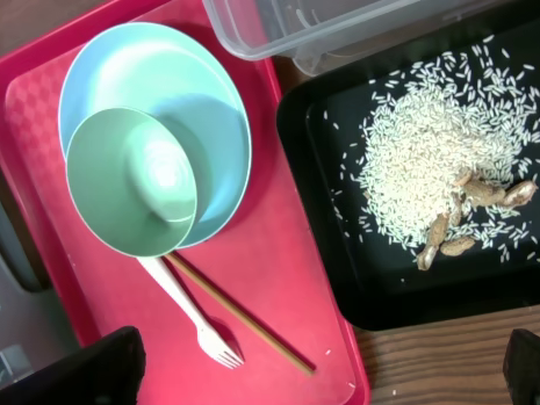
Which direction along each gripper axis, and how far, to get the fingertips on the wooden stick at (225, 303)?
Left by 9.3 centimetres, down by 15.7 centimetres and forward by 21.2 centimetres.
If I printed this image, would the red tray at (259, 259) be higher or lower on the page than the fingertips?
Higher.
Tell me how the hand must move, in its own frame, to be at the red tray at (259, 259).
Left by 5.9 centimetres, down by 11.0 centimetres and forward by 21.5 centimetres.
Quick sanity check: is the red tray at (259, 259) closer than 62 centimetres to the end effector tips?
Yes.
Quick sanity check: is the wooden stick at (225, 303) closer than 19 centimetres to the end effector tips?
No.
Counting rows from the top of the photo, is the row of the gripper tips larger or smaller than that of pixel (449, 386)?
Smaller.
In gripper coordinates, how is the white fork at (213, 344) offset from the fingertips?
Left by 11.0 centimetres, down by 20.3 centimetres and forward by 20.7 centimetres.
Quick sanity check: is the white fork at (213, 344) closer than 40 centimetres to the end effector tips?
Yes.
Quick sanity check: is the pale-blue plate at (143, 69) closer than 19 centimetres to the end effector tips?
No.
